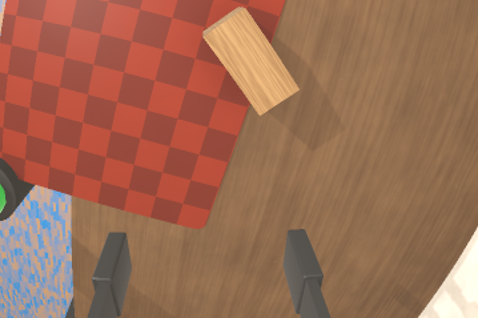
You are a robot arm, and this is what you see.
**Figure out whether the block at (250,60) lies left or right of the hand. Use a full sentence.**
Relative to my fingers, the block at (250,60) is on my right.

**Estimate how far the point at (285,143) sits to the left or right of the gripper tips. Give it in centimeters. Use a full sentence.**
To be in line with the point at (285,143), the fingertips should slide 8.6cm right.

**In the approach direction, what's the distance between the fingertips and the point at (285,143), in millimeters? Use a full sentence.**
Depth-wise, along the approach, the point at (285,143) lies in front of the fingers by 238mm.

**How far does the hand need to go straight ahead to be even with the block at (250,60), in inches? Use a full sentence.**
In the pointing direction, the distance still to close between the jaws and the block at (250,60) is 7.0in.

